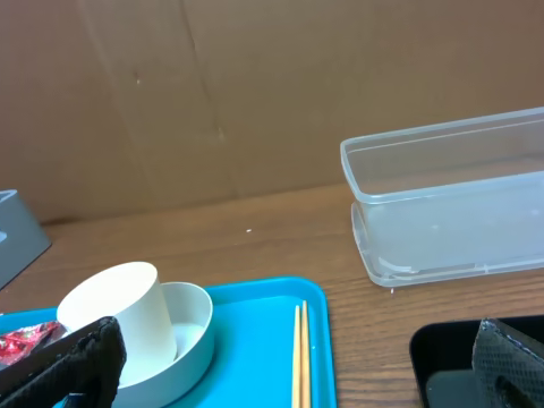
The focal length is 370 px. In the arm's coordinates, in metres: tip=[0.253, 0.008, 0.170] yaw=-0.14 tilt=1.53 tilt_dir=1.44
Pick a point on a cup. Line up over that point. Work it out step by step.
Cup: at (120, 294)
Spot straight below the gripper: below the image
Offset right in the image ≈ -0.161 m
Offset up in the image ≈ 0.156 m
Image right, in the arm's axes = (cos(yaw), sin(yaw)) = (cos(-0.14), sin(-0.14)) = (0.990, -0.140)
Image up, in the arm's axes = (-sin(yaw), cos(yaw)) = (0.140, 0.990)
Move = offset right × image right + offset up × image up = -0.161 × (0.990, -0.140) + 0.156 × (0.140, 0.990) = (-0.138, 0.177) m
New position = tip + move = (0.253, 0.008) + (-0.138, 0.177) = (0.115, 0.185) m
Length of the move = √((-0.138)² + 0.177²) = 0.224 m
Already lined up (within 0.02 m)? 0.224 ≥ 0.02, so no
